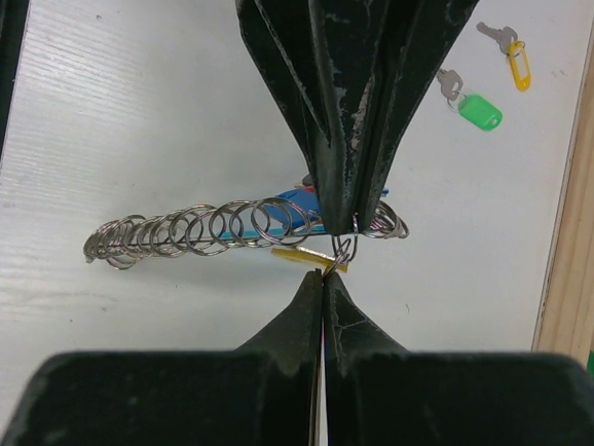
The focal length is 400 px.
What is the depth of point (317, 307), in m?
0.11
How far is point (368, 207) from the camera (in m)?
0.13
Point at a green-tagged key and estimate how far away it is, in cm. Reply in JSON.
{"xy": [476, 108], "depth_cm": 36.2}
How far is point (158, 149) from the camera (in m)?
0.26
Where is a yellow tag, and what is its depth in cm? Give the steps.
Position in the image: (521, 73)
Edges: (515, 42), (525, 91)
Size in pixels = √((525 − 515)² + (91 − 42)²) = 50 px
True size ≈ 4.7 cm
Depth = focal length × true size / size in pixels = 400 × 4.7 / 50 = 37.6 cm
